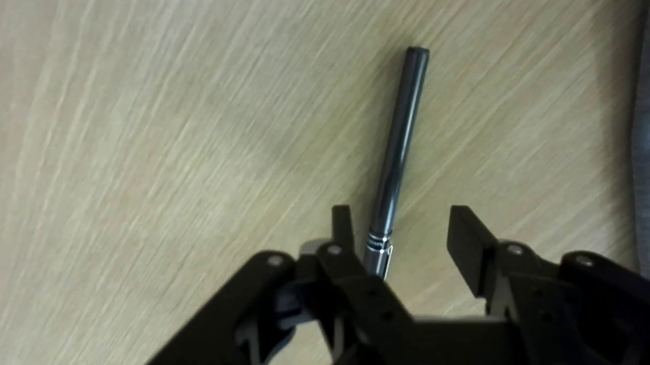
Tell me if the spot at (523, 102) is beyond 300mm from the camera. No.
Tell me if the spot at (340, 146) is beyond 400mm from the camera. No.
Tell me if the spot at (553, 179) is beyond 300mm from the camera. No.
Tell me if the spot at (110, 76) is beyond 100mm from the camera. Yes.
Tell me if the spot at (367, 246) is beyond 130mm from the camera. Yes.
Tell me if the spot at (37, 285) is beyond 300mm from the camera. No.
